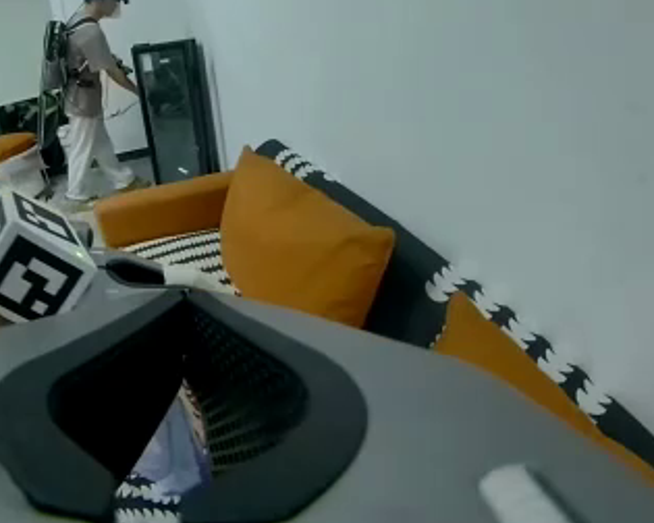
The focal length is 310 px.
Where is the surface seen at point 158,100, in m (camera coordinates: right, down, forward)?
(-0.950, -0.924, 1.488)

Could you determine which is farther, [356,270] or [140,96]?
[140,96]

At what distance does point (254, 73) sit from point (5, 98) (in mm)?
2792

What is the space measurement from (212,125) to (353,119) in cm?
143.3

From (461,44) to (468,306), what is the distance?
0.341 metres

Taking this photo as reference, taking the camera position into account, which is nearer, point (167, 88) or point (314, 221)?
point (314, 221)

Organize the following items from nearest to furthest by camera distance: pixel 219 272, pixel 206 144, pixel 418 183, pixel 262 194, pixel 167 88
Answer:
pixel 418 183 → pixel 262 194 → pixel 219 272 → pixel 167 88 → pixel 206 144

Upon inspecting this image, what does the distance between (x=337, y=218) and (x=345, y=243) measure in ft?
0.261

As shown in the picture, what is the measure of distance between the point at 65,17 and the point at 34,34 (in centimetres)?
43.1

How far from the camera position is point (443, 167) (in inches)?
20.92

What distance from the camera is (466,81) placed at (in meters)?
0.424

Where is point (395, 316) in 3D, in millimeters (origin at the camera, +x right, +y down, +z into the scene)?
(122, 98, 619)

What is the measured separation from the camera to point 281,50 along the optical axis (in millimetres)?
804

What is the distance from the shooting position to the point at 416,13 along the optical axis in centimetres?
41.9

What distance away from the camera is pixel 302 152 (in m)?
0.935

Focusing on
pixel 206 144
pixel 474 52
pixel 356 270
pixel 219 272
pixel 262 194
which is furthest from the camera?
pixel 206 144

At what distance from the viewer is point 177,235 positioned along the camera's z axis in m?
1.057

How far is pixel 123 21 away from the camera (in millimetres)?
1673

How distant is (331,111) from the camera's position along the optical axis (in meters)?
0.732

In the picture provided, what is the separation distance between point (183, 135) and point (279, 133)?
0.978 meters

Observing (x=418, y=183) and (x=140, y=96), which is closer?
(x=418, y=183)

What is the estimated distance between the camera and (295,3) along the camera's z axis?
0.637 m

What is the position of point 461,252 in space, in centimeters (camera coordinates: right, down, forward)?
(22.6, -0.7, 56.8)
